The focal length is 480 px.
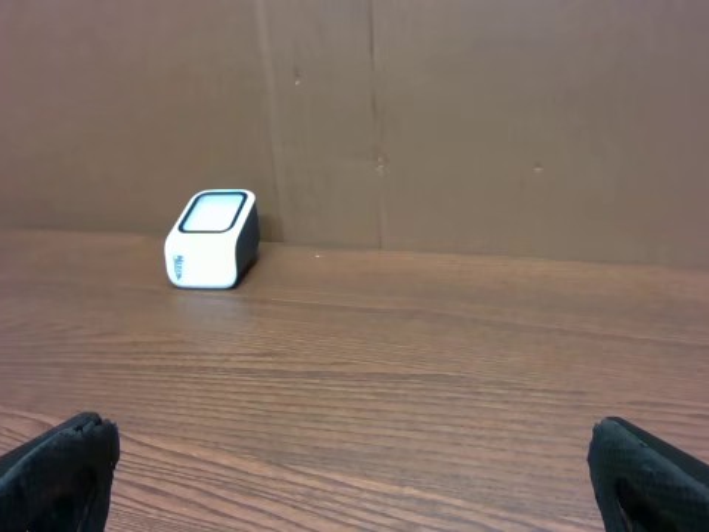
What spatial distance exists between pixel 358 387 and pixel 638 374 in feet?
0.76

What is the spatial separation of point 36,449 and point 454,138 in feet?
1.83

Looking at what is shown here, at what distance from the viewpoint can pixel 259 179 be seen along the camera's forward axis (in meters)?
0.68

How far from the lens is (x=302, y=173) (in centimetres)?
65.3

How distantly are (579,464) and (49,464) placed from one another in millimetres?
324

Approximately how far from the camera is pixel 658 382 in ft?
1.24

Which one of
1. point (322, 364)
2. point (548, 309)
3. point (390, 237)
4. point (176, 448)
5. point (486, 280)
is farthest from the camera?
point (390, 237)

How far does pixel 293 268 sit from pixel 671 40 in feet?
1.58

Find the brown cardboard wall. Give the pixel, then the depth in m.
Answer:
[514,118], 0.545 m

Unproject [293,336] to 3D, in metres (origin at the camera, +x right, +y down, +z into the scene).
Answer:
(-0.060, 0.069, 0.474)

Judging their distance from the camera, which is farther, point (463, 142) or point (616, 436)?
point (463, 142)

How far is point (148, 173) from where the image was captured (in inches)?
29.05

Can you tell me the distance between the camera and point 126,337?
1.610 feet

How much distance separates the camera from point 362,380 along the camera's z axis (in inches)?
16.02

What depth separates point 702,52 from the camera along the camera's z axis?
1.527 feet

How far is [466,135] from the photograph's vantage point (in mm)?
568

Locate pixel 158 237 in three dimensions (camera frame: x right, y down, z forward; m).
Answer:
(-0.309, -0.046, 0.760)

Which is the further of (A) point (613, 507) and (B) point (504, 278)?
(B) point (504, 278)
